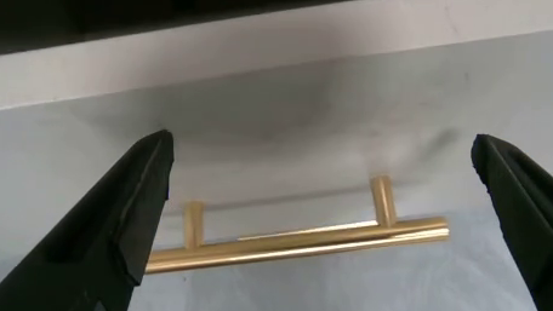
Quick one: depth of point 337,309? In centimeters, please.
Approx. 62.0 cm
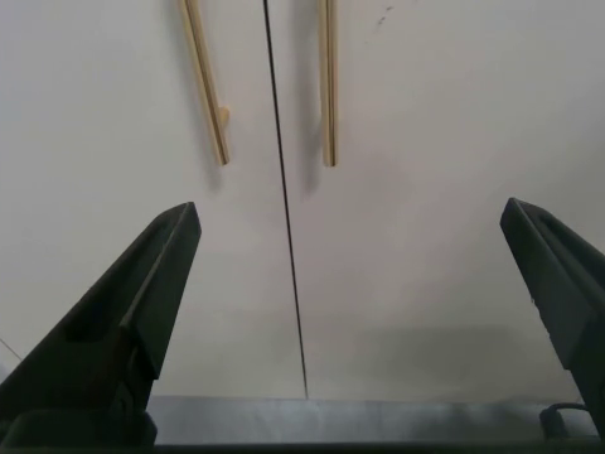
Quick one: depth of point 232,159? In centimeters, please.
Approx. 35.4 cm
